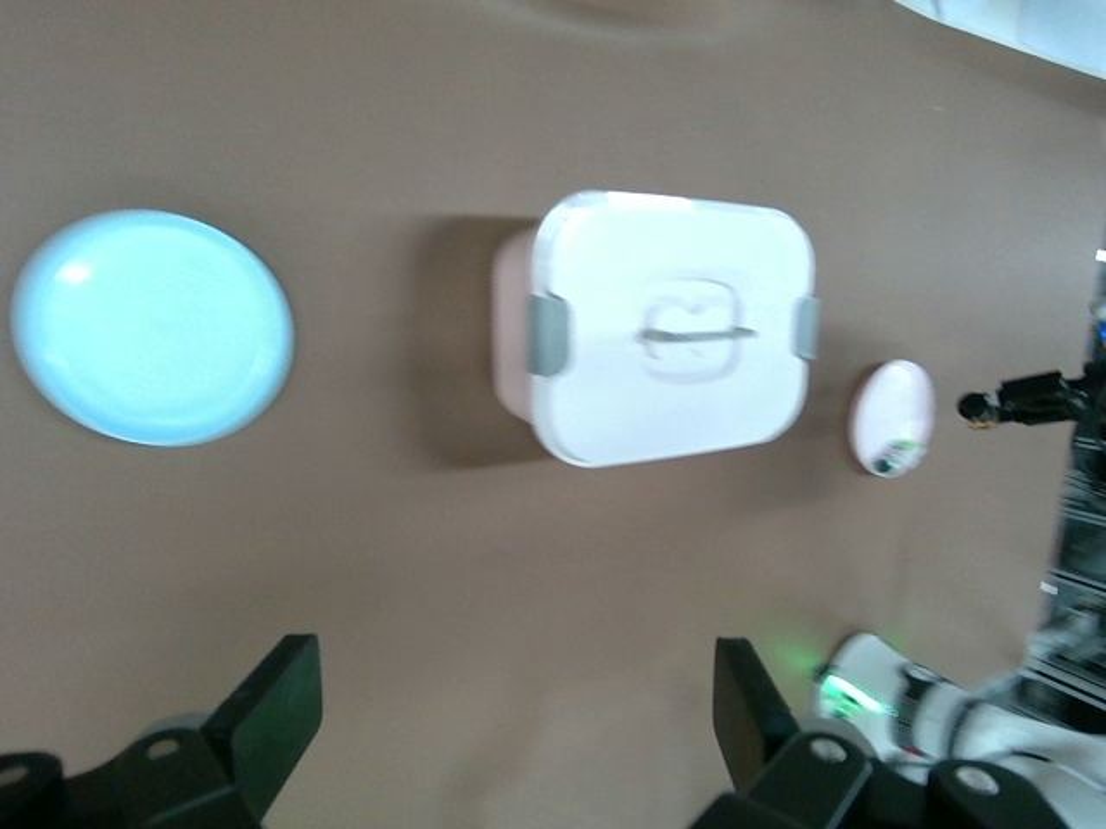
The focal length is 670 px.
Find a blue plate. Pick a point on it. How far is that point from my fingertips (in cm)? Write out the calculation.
Where the fingertips would meet: at (516, 675), depth ≈ 16.4 cm
Blue plate: at (151, 327), depth ≈ 54.1 cm
Ahead = object depth − fingertip depth = 54.1 − 16.4 = 37.7 cm
Right of the fingertips ≈ -32.1 cm
Down from the fingertips ≈ -13.9 cm
Straight-line distance = √(ahead² + right² + down²) = √(37.7² + (-32.1)² + (-13.9)²) = 51.4 cm
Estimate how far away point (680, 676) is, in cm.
92.3
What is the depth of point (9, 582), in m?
0.526
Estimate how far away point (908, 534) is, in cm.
115.2
